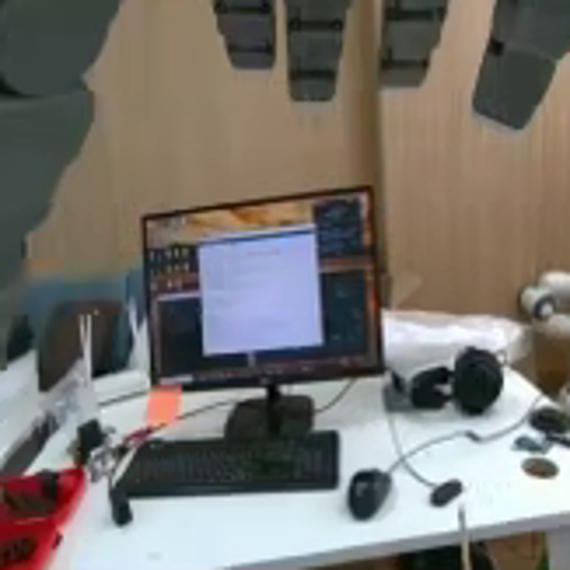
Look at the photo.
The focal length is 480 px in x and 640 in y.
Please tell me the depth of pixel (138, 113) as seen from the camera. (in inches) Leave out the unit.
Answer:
98.2
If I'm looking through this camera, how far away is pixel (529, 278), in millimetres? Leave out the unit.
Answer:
2562
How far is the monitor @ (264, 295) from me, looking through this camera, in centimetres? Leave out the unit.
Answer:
106.4
